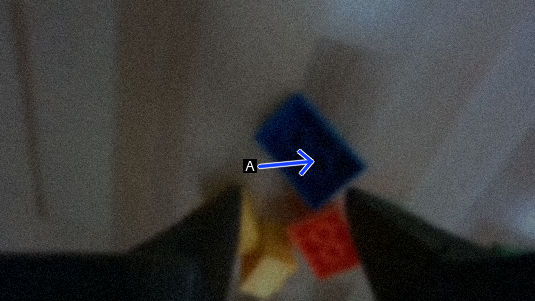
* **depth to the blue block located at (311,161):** 129 millimetres
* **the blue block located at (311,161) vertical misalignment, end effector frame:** up by 7 millimetres
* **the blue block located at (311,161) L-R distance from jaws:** right by 8 millimetres
